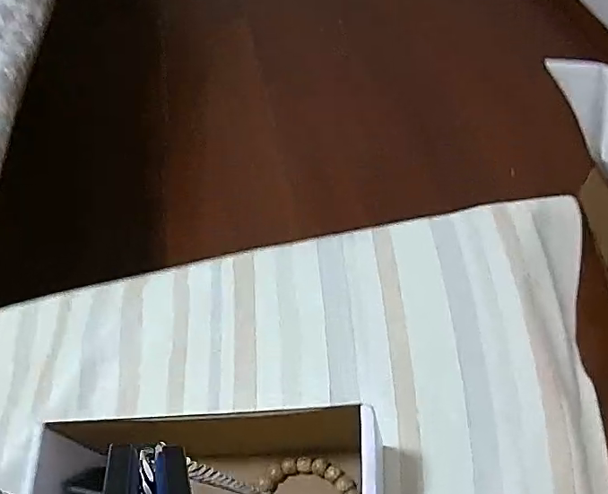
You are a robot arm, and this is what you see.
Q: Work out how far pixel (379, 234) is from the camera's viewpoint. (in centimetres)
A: 36.9
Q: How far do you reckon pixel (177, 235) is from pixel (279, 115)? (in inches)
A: 13.3
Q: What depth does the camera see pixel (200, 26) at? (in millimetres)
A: 1423
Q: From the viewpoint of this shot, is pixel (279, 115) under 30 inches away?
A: nope
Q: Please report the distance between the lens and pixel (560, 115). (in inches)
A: 38.3
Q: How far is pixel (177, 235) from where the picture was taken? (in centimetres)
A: 102.1
